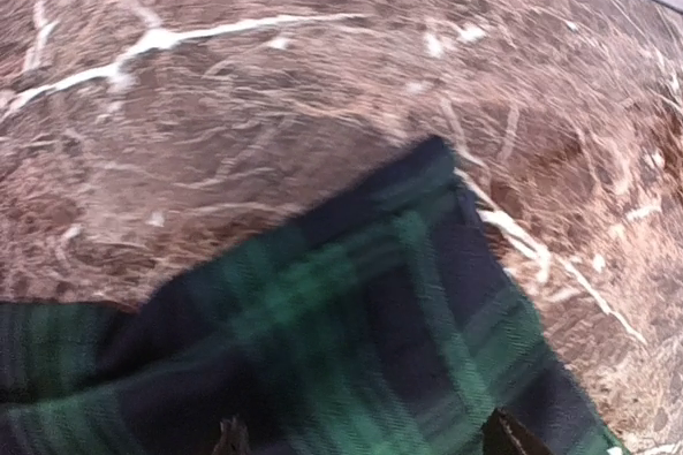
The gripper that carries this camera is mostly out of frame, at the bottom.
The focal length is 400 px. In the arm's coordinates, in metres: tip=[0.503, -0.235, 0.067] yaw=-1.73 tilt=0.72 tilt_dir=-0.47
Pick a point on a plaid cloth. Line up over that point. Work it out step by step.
Plaid cloth: at (364, 332)
Where the gripper would land: (335, 403)
Gap right in the picture ≈ 0.011 m
Gap up in the picture ≈ 0.027 m
Picture right, in the arm's axes = (cos(yaw), sin(yaw)) = (cos(-1.73), sin(-1.73)) = (-0.159, -0.987)
Picture up, in the arm's axes = (-sin(yaw), cos(yaw)) = (0.987, -0.159)
Move = gap right · picture right + gap up · picture up = 0.011 · (-0.159, -0.987) + 0.027 · (0.987, -0.159) = (0.025, -0.015) m
Goal = tip + move = (0.503, -0.235) + (0.025, -0.015) = (0.528, -0.250) m
Distance to move = √(0.025² + (-0.015)²) = 0.029 m
Lined up before moving (within 0.02 m)? 0.029 ≥ 0.02, so no
